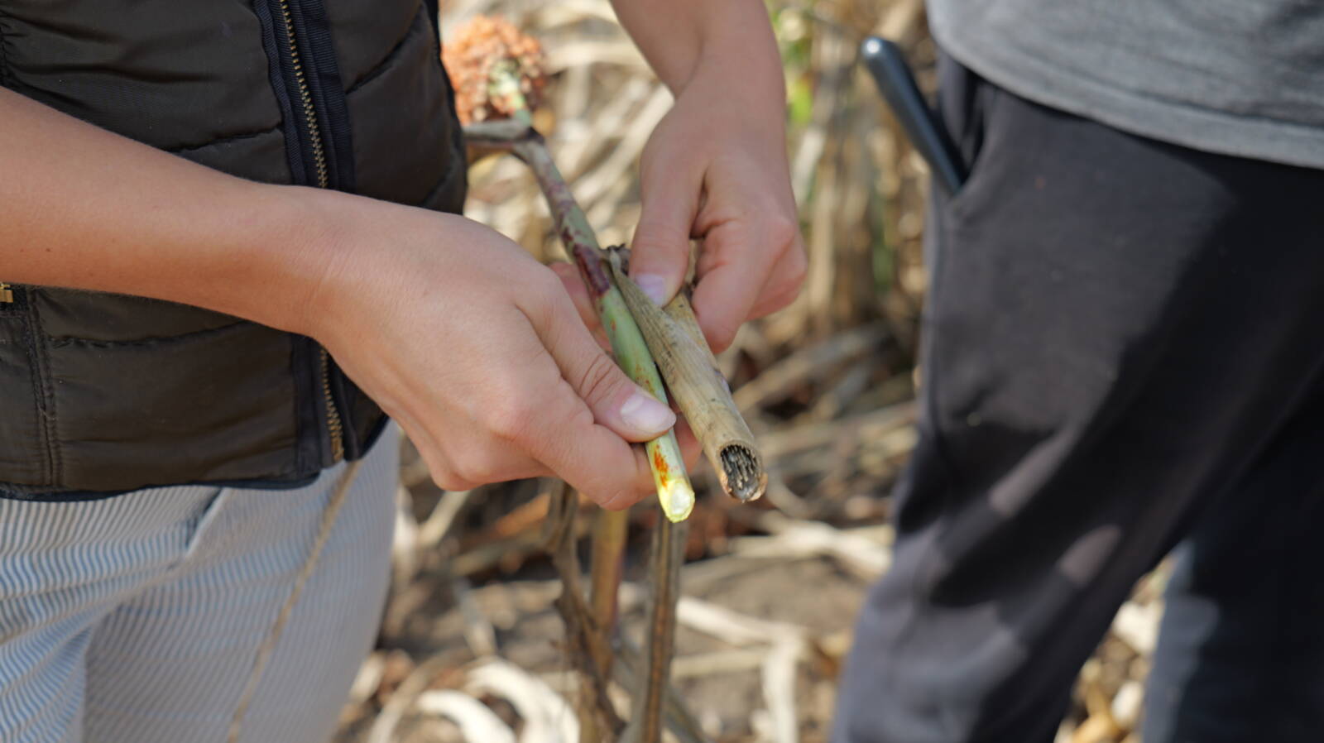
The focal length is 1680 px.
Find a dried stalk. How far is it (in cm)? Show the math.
Position in the image: (600, 295)
Edges: (513, 121), (692, 506)
Apparent size = √((692 - 513)² + (506 - 121)²) = 425 px
True size ≈ 11.7 cm
Distance = focal length · true size / apparent size = 1680 · 11.7 / 425 = 46.2 cm
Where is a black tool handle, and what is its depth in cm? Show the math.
Position in the image: (913, 112)
Edges: (869, 37), (959, 189)
Apparent size = √((959 - 869)² + (189 - 37)²) = 177 px
True size ≈ 6.7 cm
Distance = focal length · true size / apparent size = 1680 · 6.7 / 177 = 63.6 cm
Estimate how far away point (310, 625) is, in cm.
51.8
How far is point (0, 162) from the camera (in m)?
0.37
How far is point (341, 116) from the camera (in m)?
0.44
